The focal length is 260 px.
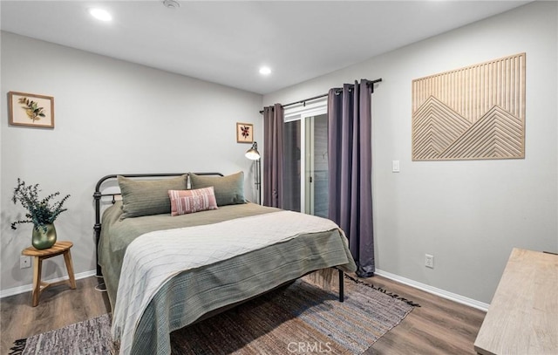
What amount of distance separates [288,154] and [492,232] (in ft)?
9.11

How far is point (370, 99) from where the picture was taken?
2990 millimetres

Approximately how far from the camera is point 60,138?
8.85 feet

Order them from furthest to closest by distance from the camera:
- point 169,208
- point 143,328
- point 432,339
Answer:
1. point 169,208
2. point 432,339
3. point 143,328

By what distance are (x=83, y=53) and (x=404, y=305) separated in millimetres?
4151

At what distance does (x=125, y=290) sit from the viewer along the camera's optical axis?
59.7 inches

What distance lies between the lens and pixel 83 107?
2.83m

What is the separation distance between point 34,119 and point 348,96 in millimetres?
3344

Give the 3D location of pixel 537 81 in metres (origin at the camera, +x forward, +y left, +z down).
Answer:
(1.98, -1.99, -0.74)

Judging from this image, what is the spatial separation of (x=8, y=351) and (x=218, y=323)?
4.46 feet

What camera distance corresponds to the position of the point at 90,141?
288cm

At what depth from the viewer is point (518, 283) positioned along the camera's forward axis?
1.13 meters

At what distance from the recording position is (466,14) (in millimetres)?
2150

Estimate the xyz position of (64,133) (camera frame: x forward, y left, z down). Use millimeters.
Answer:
(2717, 2266, -460)

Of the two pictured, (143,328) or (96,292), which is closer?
(143,328)

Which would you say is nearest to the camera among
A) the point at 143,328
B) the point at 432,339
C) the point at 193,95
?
the point at 143,328

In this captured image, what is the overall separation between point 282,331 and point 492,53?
9.33ft

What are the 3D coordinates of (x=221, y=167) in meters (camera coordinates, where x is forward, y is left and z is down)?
(4.02, 0.90, -0.15)

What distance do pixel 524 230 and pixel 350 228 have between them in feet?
5.06

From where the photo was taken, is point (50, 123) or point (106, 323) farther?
point (50, 123)

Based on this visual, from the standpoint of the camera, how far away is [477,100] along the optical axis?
2250 millimetres

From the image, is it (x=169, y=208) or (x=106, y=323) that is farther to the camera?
(x=169, y=208)

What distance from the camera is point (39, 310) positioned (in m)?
2.22
